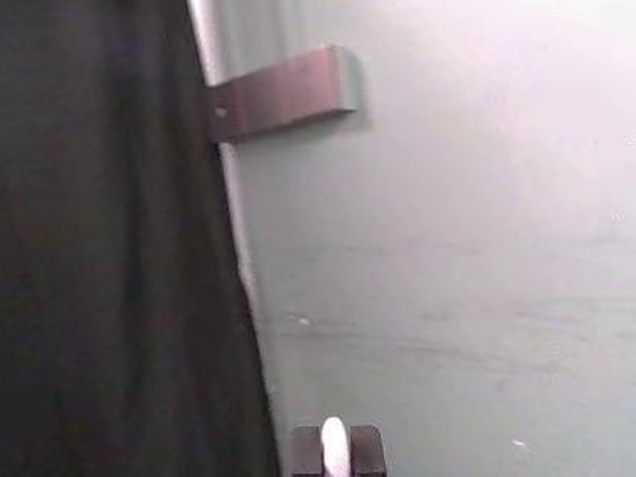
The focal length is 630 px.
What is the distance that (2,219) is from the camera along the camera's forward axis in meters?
0.866

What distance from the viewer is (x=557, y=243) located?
70.9cm

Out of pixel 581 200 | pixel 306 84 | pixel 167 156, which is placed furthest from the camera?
pixel 167 156

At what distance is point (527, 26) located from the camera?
27.14 inches

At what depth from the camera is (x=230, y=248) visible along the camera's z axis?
1.004m

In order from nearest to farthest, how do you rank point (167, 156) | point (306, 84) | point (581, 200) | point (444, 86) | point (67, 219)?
point (581, 200) → point (444, 86) → point (306, 84) → point (67, 219) → point (167, 156)

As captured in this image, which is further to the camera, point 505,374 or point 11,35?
point 11,35

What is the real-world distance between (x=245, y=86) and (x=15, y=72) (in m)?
0.330

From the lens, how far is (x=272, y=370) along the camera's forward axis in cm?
103.5

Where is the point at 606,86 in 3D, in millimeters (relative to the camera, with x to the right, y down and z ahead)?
(299, -158, 651)

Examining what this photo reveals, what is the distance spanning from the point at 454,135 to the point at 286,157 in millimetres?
279

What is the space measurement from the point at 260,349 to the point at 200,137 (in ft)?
1.179

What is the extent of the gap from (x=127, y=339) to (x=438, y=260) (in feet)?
1.629

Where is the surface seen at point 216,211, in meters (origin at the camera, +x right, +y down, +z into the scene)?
(-0.163, -0.043, 0.994)

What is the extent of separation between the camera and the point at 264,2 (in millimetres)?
920

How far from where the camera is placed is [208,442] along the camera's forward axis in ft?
3.341

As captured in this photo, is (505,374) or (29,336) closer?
(505,374)

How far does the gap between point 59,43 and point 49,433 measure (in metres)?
0.580

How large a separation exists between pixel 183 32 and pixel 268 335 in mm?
509

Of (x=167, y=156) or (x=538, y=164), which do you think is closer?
(x=538, y=164)

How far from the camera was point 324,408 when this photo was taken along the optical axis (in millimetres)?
974

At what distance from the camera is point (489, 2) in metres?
0.711

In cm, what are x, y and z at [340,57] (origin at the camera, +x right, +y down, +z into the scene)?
(2.9, -23.9, 81.8)
